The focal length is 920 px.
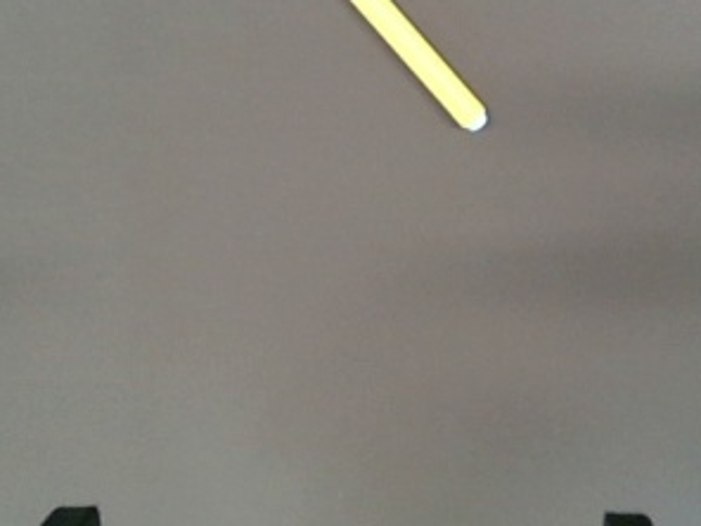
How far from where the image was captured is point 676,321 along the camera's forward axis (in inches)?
21.56

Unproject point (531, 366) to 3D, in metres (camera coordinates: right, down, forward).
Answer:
(0.111, 0.062, 0.557)

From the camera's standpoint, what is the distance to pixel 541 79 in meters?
0.485

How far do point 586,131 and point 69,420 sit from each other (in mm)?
345

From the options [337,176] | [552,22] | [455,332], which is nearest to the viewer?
[552,22]

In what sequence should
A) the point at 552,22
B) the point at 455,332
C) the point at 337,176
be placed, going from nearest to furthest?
the point at 552,22 → the point at 337,176 → the point at 455,332

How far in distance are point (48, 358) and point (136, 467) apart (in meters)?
0.088

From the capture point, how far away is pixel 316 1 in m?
0.467

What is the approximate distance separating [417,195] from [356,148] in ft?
0.145

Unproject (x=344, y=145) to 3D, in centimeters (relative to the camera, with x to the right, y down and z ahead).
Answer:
(-0.2, -6.4, 49.8)

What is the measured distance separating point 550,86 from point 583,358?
0.566ft

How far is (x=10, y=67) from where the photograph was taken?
0.477 m

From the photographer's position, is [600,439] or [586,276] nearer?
[586,276]

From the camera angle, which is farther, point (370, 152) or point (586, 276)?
point (586, 276)

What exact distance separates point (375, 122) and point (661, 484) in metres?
0.310

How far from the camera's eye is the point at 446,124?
0.494 m

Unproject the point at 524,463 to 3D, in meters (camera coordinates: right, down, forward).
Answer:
(0.112, 0.127, 0.585)

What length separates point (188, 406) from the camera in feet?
1.841

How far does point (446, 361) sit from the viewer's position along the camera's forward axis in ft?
1.816

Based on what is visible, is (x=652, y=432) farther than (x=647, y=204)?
Yes

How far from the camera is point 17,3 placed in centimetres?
46.4

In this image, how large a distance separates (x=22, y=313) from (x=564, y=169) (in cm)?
31.6

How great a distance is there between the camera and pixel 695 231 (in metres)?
0.524
